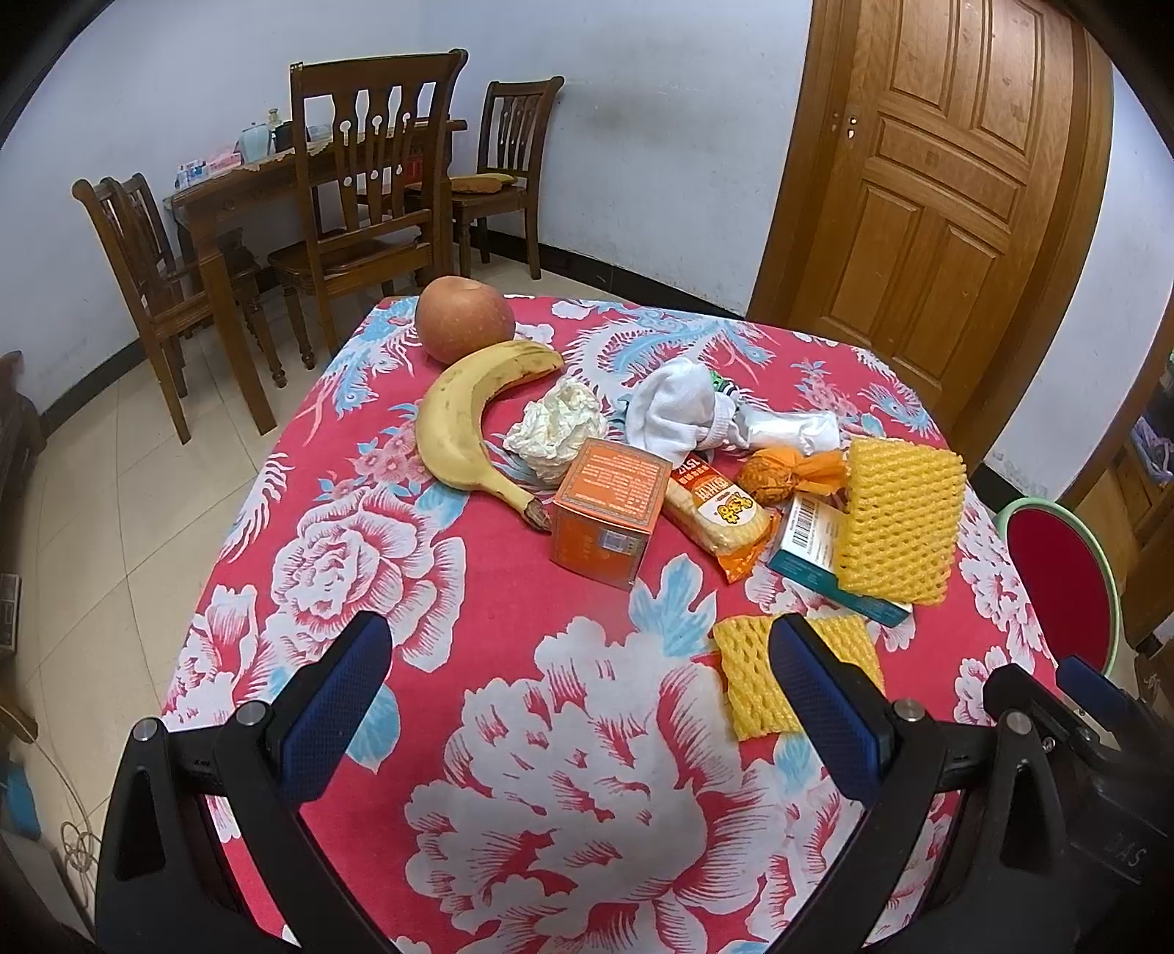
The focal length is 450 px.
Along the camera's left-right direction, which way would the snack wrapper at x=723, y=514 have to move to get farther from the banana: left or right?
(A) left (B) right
B

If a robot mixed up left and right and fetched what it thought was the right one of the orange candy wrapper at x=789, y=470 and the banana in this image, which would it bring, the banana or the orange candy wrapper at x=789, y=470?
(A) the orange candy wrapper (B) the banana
B

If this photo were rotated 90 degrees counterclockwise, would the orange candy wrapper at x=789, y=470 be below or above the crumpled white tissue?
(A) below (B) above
B

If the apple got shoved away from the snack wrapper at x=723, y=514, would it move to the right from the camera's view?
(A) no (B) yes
A

